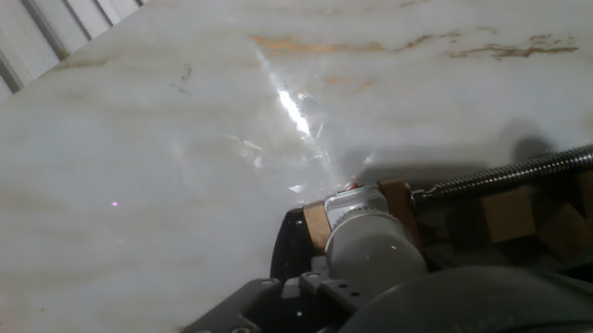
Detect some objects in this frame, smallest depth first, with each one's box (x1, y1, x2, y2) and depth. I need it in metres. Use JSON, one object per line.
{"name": "brown wooden block", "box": [536, 202, 593, 263], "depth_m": 0.275}
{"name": "brown wooden block", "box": [476, 190, 536, 243], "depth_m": 0.276}
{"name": "brown wooden block", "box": [379, 179, 422, 251], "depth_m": 0.280}
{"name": "flexible metal hose", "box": [411, 144, 593, 207], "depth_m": 0.281}
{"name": "brown wooden block", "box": [303, 202, 331, 253], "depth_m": 0.282}

